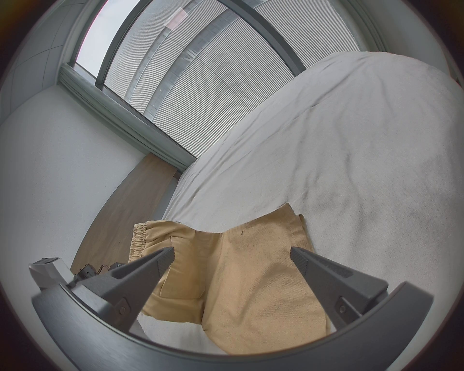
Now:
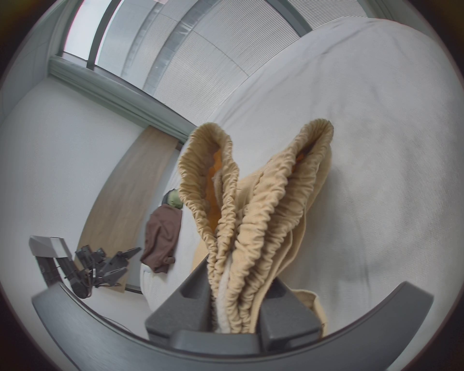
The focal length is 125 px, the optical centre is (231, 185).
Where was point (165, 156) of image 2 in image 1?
[163, 184]
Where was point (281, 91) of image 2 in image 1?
[271, 145]
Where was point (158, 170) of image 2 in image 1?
[155, 198]
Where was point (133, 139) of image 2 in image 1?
[134, 165]
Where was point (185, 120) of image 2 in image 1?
[184, 151]
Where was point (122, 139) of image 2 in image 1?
[123, 163]
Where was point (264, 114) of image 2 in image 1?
[255, 168]
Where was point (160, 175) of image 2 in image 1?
[158, 203]
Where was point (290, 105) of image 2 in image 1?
[277, 165]
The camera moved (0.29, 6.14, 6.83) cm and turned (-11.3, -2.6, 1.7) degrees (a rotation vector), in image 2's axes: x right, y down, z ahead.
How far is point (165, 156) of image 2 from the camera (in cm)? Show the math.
In image 1: (163, 184)
Lens distortion: too large to triangulate
Depth ≈ 115.3 cm
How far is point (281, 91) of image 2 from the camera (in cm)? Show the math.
In image 1: (271, 145)
Lens distortion: too large to triangulate
Depth ≈ 30.3 cm
